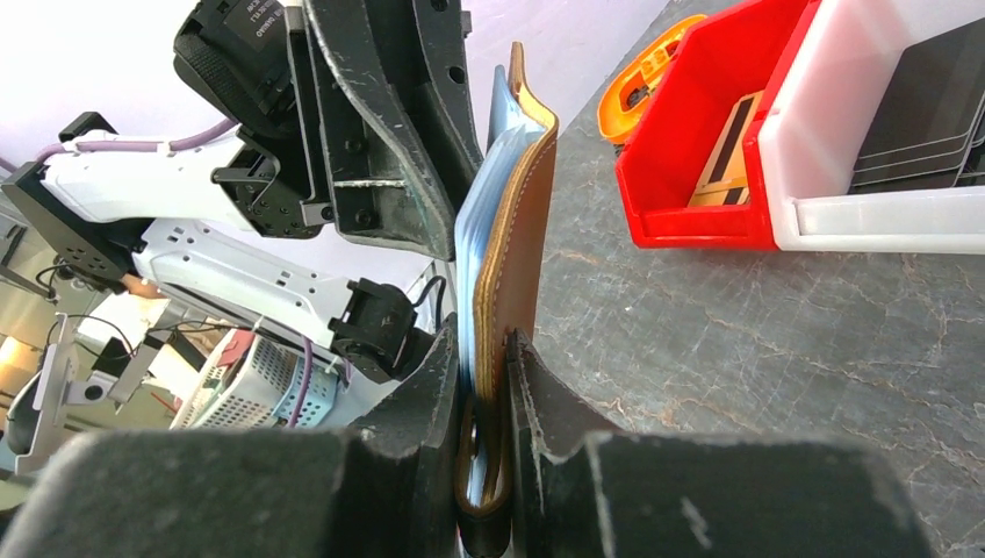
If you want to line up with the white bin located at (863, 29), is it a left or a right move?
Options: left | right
right
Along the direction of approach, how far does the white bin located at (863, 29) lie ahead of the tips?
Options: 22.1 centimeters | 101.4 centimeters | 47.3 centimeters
22.1 centimeters
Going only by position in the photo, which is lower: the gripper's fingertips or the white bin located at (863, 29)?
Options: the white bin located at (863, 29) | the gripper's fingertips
the gripper's fingertips
